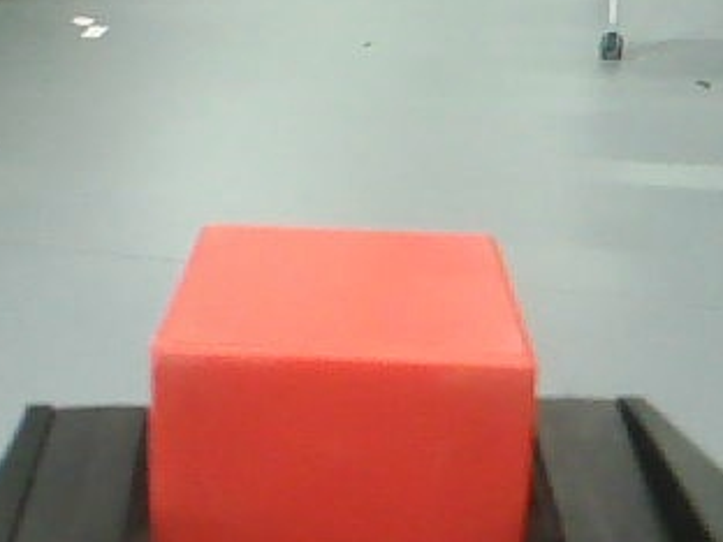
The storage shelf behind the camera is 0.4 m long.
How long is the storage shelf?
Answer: The storage shelf is 0.4 m long.
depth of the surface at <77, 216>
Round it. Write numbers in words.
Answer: two hundred one centimetres
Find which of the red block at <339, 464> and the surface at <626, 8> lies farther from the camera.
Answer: the surface at <626, 8>
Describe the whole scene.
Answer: A red block sits between two dark gripper jaws at the bottom of the view. Behind it is a wide, pale grey floor with a few small bits of debris. A dark caster wheel on a light-coloured leg stands near the top right.
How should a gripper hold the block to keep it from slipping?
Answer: Squeeze firmly on opposite sides.
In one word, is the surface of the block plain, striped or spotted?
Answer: Plain
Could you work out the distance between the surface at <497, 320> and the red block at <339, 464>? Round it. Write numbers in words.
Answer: two centimetres
